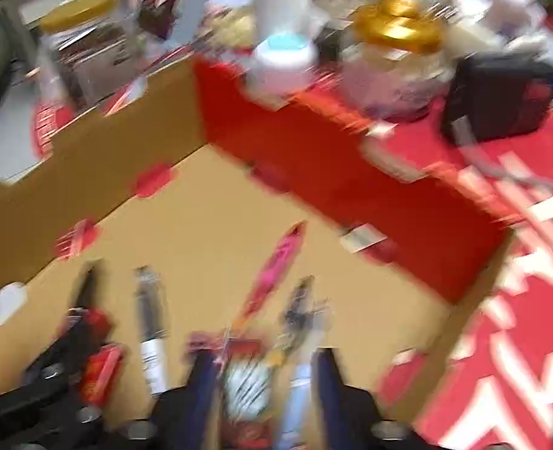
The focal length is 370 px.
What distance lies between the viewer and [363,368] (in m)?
0.197

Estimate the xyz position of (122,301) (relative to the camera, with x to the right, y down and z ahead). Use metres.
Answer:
(-0.101, 0.048, 0.226)

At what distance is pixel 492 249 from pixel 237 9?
0.403 m

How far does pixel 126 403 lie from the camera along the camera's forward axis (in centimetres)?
18.3

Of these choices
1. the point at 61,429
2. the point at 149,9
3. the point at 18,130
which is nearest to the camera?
the point at 61,429

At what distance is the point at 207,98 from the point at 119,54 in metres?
0.238

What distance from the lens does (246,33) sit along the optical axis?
414 millimetres

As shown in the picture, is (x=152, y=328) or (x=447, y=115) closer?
(x=152, y=328)

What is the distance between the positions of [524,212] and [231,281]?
0.832ft

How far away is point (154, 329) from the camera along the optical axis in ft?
0.662

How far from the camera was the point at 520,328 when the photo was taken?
0.209 meters

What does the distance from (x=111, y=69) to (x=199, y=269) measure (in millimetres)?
333

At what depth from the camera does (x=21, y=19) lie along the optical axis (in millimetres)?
854

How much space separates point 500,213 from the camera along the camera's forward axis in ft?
0.516

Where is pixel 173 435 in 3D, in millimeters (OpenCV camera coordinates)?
(-24, 48, 73)

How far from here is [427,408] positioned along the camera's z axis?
10.8 cm

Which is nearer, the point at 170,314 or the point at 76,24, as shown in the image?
the point at 170,314

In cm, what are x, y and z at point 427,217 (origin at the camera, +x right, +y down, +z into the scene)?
(8.4, -0.6, 19.4)

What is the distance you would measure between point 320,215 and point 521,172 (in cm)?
21.8

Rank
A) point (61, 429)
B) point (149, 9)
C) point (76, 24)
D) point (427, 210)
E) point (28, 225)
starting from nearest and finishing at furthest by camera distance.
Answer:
point (61, 429), point (427, 210), point (28, 225), point (149, 9), point (76, 24)

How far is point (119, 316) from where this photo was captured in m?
0.218

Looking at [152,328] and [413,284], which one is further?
[413,284]

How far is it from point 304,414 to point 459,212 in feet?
0.434
